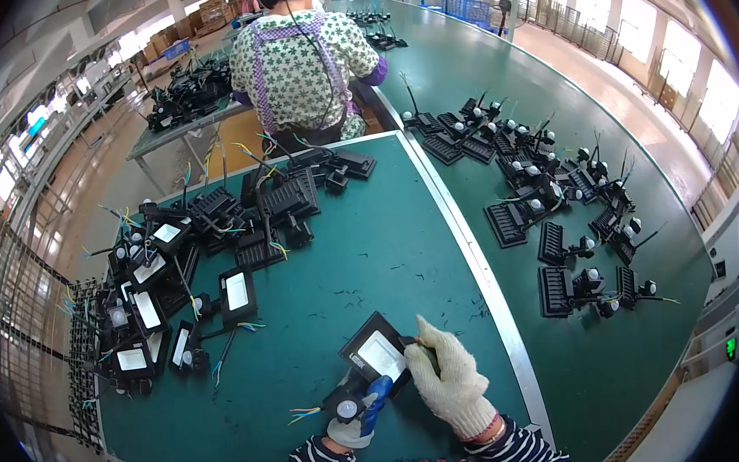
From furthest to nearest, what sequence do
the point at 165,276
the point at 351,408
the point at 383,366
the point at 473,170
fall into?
the point at 473,170, the point at 165,276, the point at 383,366, the point at 351,408

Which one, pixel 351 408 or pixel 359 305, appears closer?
pixel 351 408

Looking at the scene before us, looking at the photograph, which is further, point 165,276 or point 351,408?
point 165,276

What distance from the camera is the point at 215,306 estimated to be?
42.6cm

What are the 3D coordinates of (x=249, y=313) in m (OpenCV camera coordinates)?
(-0.216, 0.149, 0.423)

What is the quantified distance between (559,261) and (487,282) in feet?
0.62

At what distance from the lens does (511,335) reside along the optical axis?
1.299ft

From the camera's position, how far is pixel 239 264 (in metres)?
0.48

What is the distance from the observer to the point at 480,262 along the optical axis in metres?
0.49

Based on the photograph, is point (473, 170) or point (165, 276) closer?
point (165, 276)

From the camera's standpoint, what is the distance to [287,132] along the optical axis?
0.79 m

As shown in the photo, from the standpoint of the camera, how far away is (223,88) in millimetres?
1002

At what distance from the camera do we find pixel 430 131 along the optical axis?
27.63 inches

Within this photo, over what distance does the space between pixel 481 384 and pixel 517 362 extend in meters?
0.17

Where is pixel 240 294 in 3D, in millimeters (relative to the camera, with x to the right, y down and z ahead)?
(-238, 119, 439)

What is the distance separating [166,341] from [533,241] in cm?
83.9

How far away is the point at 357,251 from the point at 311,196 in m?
0.15

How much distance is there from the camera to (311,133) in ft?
2.48

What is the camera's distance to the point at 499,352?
38.0 centimetres

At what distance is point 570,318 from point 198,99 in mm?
1522

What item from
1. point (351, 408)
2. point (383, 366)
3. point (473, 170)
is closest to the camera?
point (351, 408)

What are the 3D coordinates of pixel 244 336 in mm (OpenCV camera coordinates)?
(-228, 196, 419)

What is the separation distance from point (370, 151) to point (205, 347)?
23.58 inches
